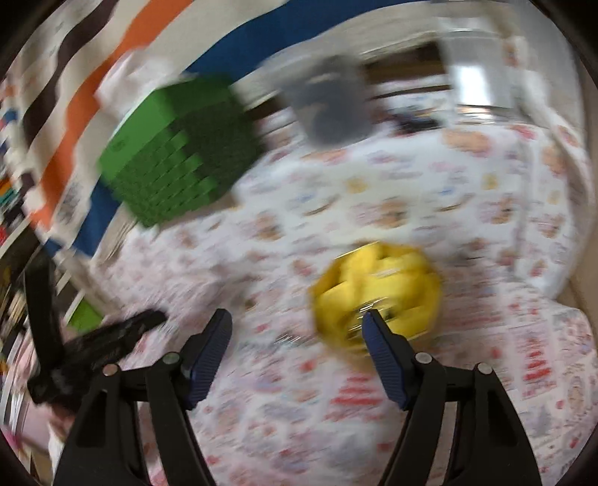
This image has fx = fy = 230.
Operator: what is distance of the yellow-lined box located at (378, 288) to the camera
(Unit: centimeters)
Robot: approximately 21.3 cm
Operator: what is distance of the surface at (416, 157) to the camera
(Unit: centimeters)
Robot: approximately 15.5 cm
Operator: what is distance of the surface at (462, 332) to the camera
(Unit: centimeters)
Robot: approximately 15.3 cm
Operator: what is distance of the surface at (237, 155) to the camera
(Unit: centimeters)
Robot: approximately 23.9 cm
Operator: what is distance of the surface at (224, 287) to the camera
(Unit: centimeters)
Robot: approximately 33.7 cm
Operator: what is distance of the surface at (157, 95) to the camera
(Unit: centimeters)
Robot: approximately 13.7 cm
